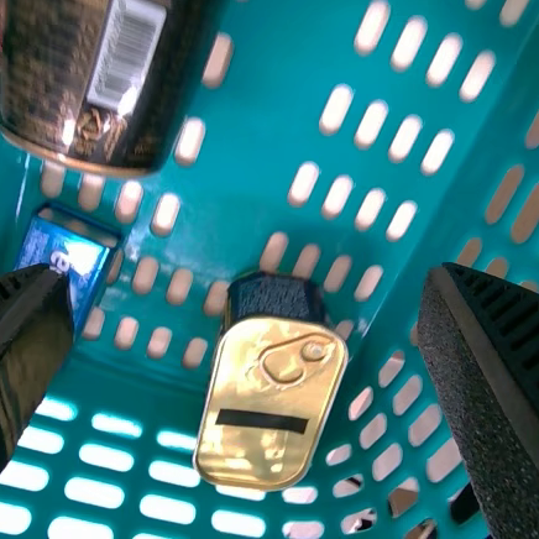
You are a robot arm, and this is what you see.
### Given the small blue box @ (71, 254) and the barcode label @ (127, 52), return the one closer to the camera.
the barcode label

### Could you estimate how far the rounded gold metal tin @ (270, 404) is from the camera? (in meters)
approx. 0.218 meters

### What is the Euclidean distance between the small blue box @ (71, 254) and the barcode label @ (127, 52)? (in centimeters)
approx. 10.6 centimeters

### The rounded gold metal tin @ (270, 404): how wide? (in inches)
approx. 2.2 inches

